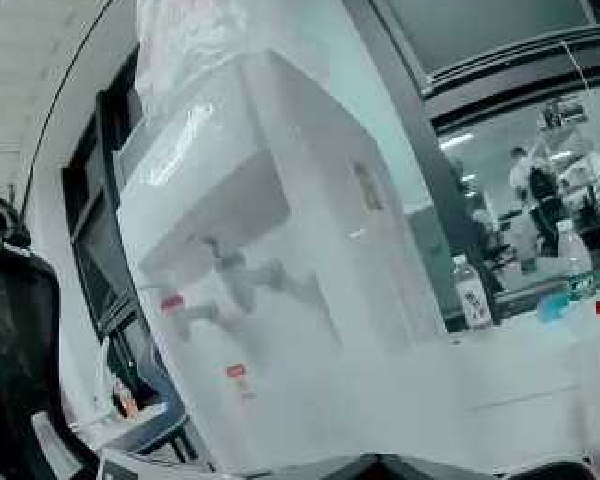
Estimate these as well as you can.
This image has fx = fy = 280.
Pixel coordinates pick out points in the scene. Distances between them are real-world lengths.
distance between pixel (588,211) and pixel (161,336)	124.3 cm
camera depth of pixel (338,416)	22.6 cm
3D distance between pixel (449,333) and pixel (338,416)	63.3 cm
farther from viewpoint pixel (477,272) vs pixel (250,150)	pixel (477,272)
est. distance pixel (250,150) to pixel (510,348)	60.6 cm
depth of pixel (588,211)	68.2 cm
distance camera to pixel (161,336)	33.6 cm
